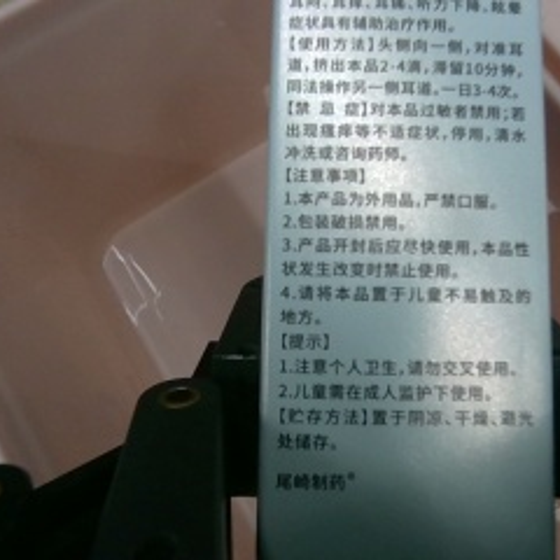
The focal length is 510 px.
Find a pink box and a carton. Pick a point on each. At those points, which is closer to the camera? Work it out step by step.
Pink box: at (15, 234), depth ≈ 17.8 cm
Carton: at (404, 234), depth ≈ 7.1 cm
Depths: 7.1 < 17.8
Closer to the camera: carton
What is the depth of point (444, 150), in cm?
7.2
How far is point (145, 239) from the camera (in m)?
0.251
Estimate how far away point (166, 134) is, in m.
0.209
